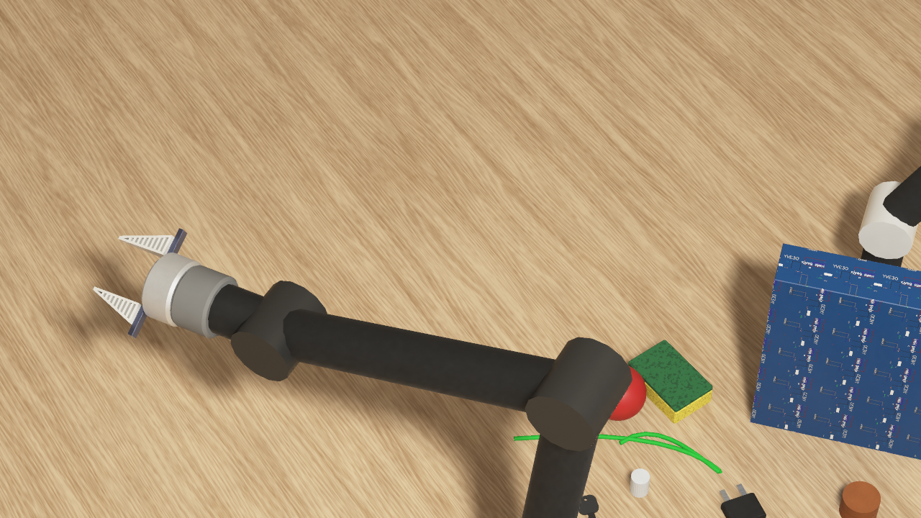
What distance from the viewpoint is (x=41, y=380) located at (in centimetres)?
233.4

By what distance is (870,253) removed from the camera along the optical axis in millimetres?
2289

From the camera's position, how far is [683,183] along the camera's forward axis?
8.297 ft

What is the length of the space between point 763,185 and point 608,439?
1.556ft

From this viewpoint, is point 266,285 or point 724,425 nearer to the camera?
point 724,425

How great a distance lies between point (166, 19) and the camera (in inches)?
108.77

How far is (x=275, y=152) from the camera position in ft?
8.467

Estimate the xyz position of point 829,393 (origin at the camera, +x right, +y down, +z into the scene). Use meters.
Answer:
(0.433, 0.158, 2.185)

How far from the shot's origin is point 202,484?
222.8 centimetres

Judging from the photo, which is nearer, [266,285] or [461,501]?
[461,501]

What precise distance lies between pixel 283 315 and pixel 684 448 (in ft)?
1.978

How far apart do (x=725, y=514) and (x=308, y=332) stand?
60.7 cm

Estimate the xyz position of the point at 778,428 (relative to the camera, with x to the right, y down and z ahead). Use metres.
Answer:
(0.386, 0.206, 2.263)

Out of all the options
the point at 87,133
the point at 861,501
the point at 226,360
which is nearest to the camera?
the point at 861,501

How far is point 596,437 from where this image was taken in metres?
1.661

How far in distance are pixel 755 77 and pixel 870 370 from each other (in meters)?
0.655

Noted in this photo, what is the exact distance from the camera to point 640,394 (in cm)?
224.1
